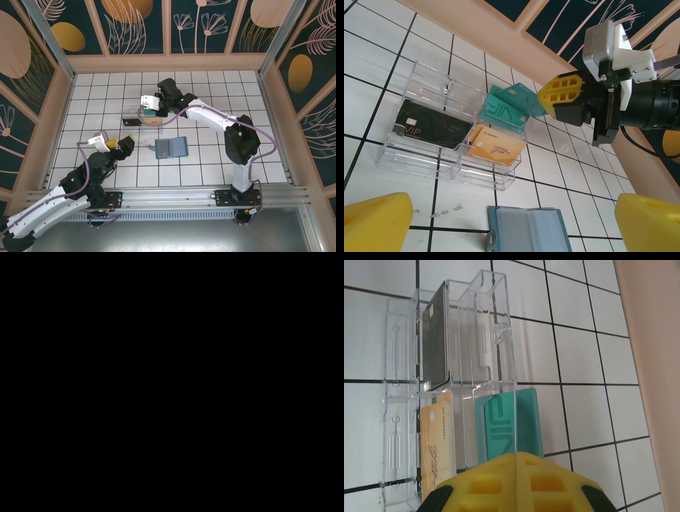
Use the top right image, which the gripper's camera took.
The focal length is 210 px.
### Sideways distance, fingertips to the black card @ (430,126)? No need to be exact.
11 cm left.

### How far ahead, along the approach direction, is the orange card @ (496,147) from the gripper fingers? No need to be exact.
21 cm.

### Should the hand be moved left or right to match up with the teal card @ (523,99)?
Right.

